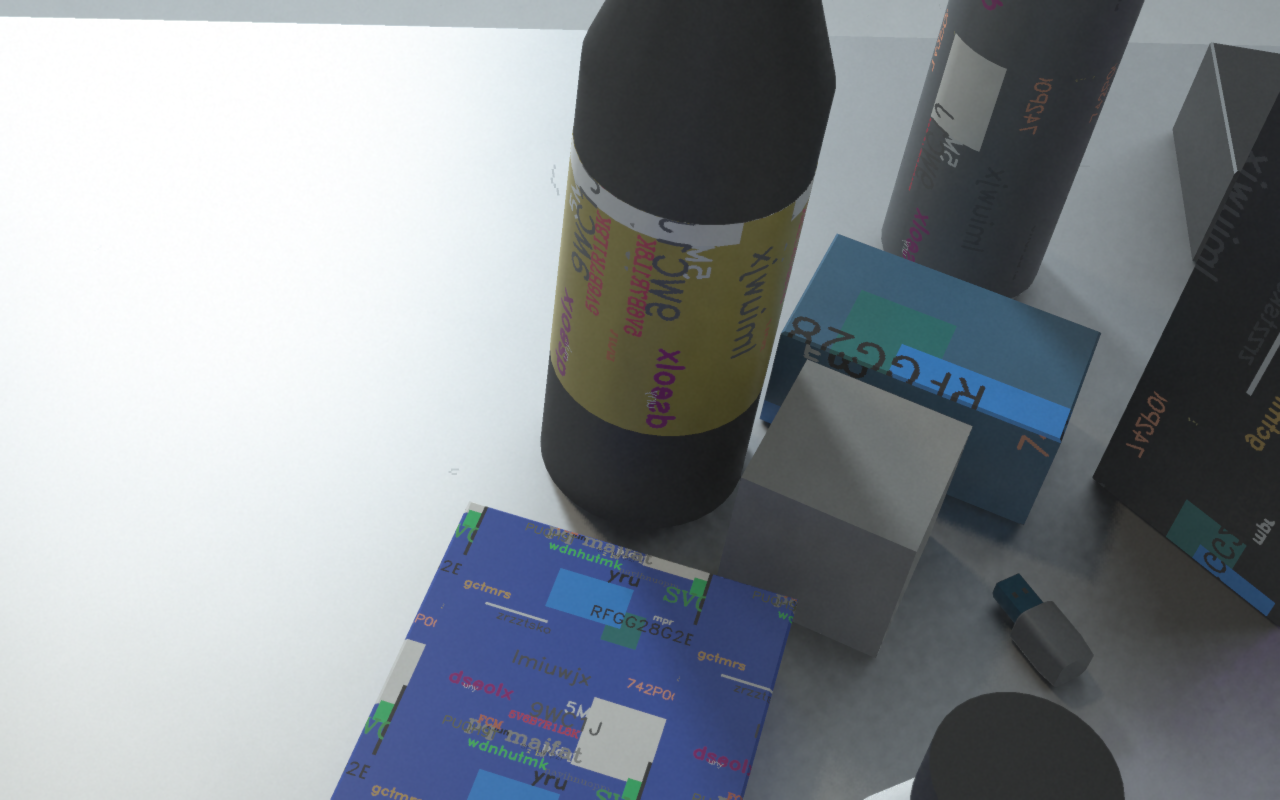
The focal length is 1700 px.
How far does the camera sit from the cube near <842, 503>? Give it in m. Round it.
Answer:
Roughly 0.43m
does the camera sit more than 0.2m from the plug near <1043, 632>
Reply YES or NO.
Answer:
YES
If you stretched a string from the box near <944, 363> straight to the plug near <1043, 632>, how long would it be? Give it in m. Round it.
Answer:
Roughly 0.08m
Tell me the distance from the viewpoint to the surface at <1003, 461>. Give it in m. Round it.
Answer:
Roughly 0.48m
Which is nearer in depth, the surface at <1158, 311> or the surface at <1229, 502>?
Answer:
The surface at <1229, 502>
